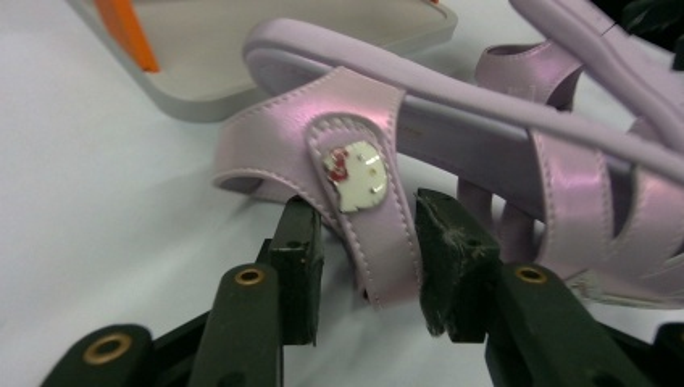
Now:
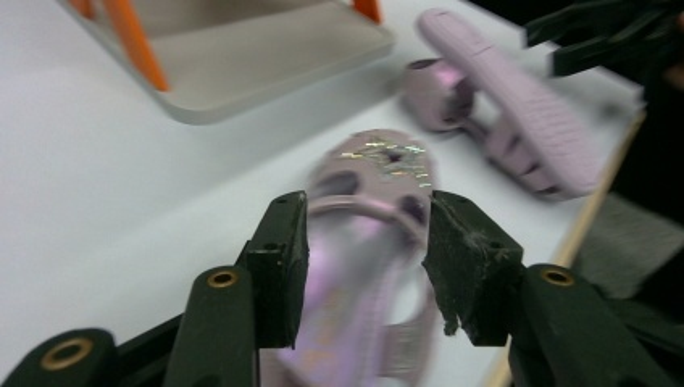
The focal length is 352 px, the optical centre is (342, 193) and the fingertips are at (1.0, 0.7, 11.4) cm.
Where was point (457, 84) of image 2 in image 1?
[562, 79]
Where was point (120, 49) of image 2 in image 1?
[93, 13]
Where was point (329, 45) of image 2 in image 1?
[377, 24]
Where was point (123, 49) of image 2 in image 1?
[97, 13]
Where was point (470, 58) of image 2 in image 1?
[591, 41]
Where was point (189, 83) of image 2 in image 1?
[187, 62]
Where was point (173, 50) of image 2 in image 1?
[165, 21]
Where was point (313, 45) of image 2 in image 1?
[357, 22]
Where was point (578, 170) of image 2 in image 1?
out of view
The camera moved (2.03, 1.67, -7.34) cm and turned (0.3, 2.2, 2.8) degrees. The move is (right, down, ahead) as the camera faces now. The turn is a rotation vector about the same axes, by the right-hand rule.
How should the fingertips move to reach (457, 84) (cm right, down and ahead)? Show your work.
Same point in image 1: (562, 79)
Lens distortion: small
Corrected for the turn = (562, 79) rotated by (-0.3, -2.2, -2.8) degrees = (538, 74)
Shift in x = 538 - 457 = 81 px
Pixels from centre = 538 - 342 = 196 px
Depth = (focal length · move right - pixels from centre · move ahead) / shift = (352 · 2.03 - 196 · (-7.34)) / 81 = (714.56 - (-1438.64)) / 81 = 2153.2 / 81 = 26.6 cm
Right of the camera ≈ 8.8 cm
Down from the camera ≈ -8.4 cm
Offset = (right, down, depth) - fingertips = (8.8, -8.4, 26.6) - (1.0, 0.7, 11.4) = (7.8, -9.1, 15.2) cm
Between the fingers? no
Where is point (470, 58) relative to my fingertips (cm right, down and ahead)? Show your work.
Same point in image 1: (591, 41)
Lens distortion: small
Corrected for the turn = (591, 41) rotated by (-0.3, -2.2, -2.8) degrees = (563, 36)
Shift in x = 563 - 470 = 93 px
Pixels from centre = 563 - 342 = 221 px
Depth = (focal length · move right - pixels from centre · move ahead) / shift = (352 · 2.03 - 221 · (-7.34)) / 93 = (714.56 - (-1622.14)) / 93 = 2336.7 / 93 = 25.1 cm
Right of the camera ≈ 9.3 cm
Down from the camera ≈ -9.8 cm
Offset = (right, down, depth) - fingertips = (9.3, -9.8, 25.1) - (1.0, 0.7, 11.4) = (8.3, -10.5, 13.7) cm
Between the fingers? no
